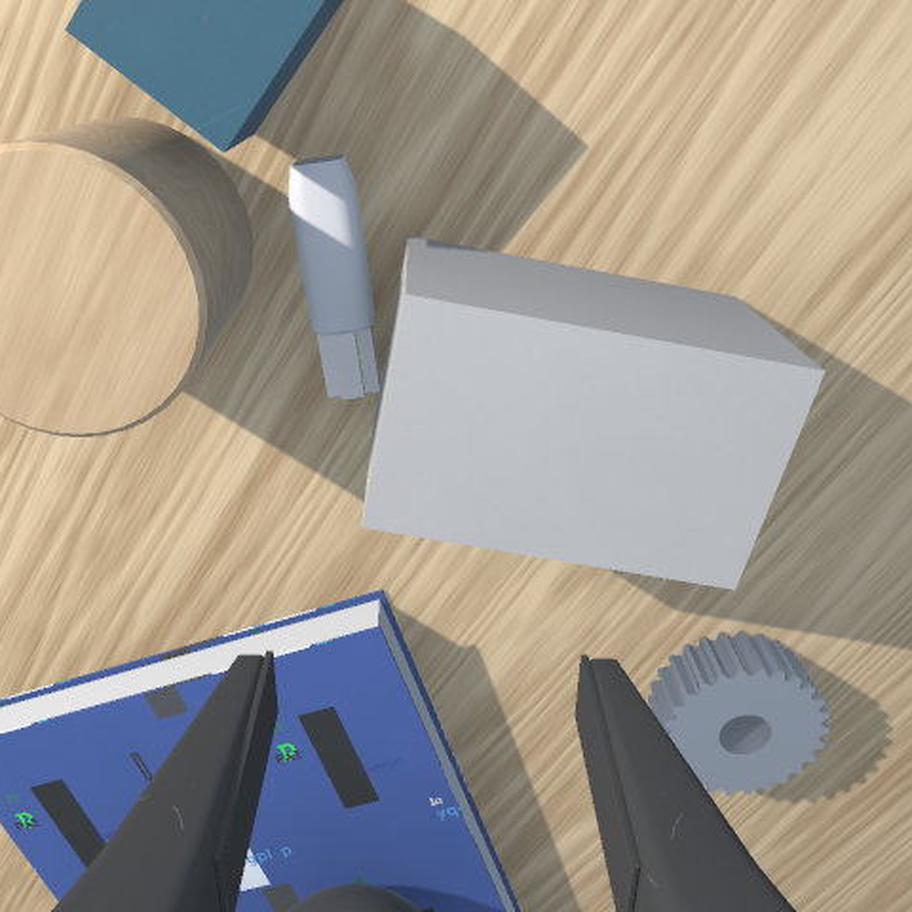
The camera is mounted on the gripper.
Please tell me if, in the camera image, the end effector must shift up or down to be aimed at the book.
(A) down
(B) up
Answer: A
Please tell me if, in the camera image, the end effector must shift up or down to be aimed at the block @ (582, 415).
(A) down
(B) up
Answer: B
Please tell me if, in the camera image, the end effector must shift up or down to be aimed at the point at (521, 88).
(A) up
(B) down
Answer: A
Please tell me if, in the camera image, the end effector must shift up or down to be aimed at the plug.
(A) down
(B) up
Answer: B
